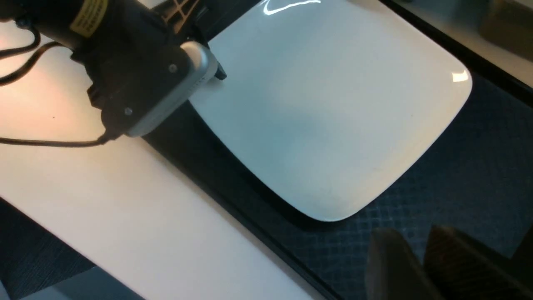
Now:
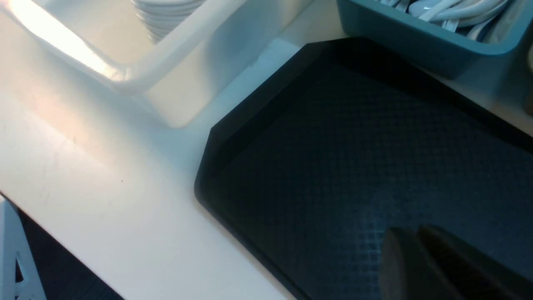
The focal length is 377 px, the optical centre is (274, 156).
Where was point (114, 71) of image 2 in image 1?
out of view
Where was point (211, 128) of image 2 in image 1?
hidden
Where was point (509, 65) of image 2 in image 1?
out of view
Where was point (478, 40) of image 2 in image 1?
out of view
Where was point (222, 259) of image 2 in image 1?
[159, 196]
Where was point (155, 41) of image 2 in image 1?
out of view
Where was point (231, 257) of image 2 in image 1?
[168, 193]
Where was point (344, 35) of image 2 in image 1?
out of view
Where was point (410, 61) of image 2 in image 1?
out of view
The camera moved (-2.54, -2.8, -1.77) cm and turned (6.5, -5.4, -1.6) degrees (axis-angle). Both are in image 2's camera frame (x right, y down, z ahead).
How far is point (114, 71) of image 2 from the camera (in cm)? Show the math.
Same point in image 1: out of view, so can't triangulate
Depth ≈ 33.9 cm
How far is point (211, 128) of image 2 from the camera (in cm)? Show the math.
Same point in image 1: hidden, so can't triangulate
Depth ≈ 44.9 cm
